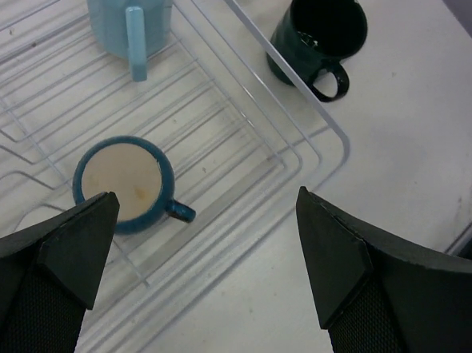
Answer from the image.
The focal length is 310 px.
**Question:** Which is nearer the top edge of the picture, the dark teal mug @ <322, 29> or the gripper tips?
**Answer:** the dark teal mug @ <322, 29>

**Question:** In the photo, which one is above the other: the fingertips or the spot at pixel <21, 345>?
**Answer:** the fingertips

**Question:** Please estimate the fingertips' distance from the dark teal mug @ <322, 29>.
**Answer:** ~32.0 cm

